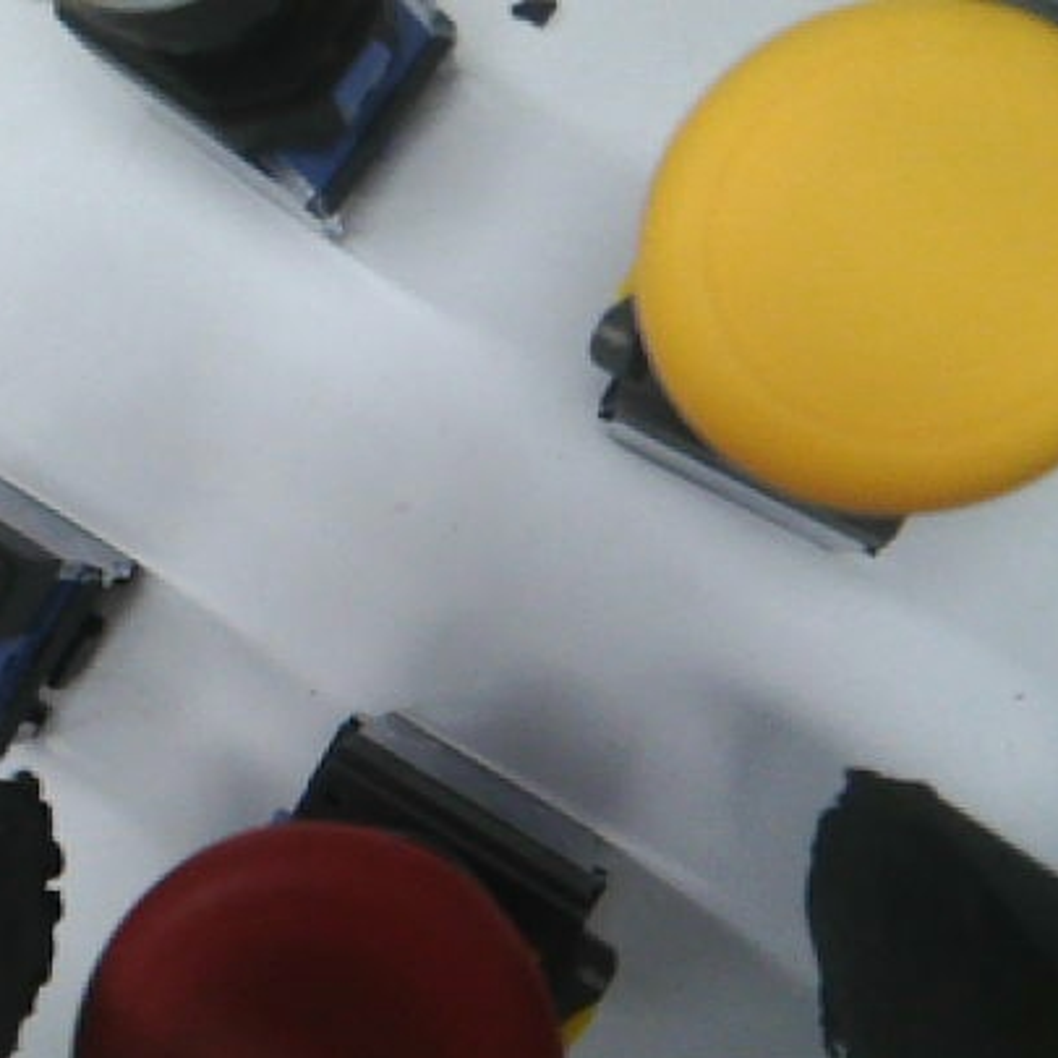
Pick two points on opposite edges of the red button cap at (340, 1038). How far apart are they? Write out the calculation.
Physical size ≈ 4.1 cm
Edge pixels: (79, 1038), (560, 1038)
Size in pixels = 560 - 79 = 481 px
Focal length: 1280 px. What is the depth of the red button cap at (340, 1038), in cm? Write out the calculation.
Depth = focal length × physical size / size in pixels = 1280 × 4.1 / 481 = 10.9 cm
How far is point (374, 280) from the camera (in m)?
0.181
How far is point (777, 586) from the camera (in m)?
0.176
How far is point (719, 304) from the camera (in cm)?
11.1
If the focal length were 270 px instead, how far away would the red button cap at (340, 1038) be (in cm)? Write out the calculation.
Depth = focal length × physical size / size in pixels = 270 × 4.1 / 481 = 2.3 cm
